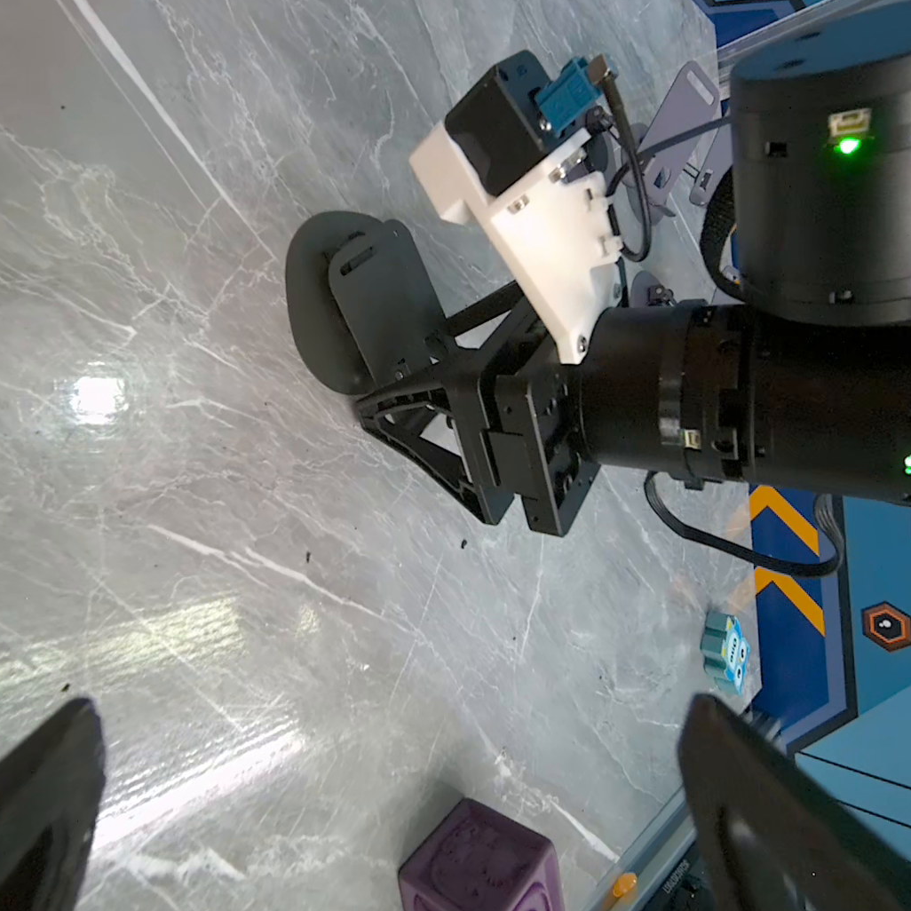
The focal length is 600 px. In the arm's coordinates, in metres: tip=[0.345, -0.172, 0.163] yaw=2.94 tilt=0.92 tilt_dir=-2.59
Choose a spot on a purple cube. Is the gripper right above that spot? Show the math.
Purple cube: at (477, 879)
Spot straight below the gripper: (93, 591)
Error right in the picture ≈ 0.160 m
Error up in the picture ≈ -0.137 m
Picture right, in the arm's axes = (cos(yaw), sin(yaw)) = (cos(2.94), sin(2.94)) = (-0.980, 0.200)
Picture up, in the arm's axes = (-sin(yaw), cos(yaw)) = (-0.200, -0.980)
Move = error right * picture right + error up * picture up = 0.160 * (-0.980, 0.200) + (-0.137) * (-0.200, -0.980) = (-0.129, 0.166) m
New position = tip + move = (0.345, -0.172) + (-0.129, 0.166) = (0.216, -0.006) m
Length of the move = sqrt((-0.129)^2 + 0.166^2) = 0.210 m
Lined up (within 0.02 m)? 0.210 >= 0.02, so no
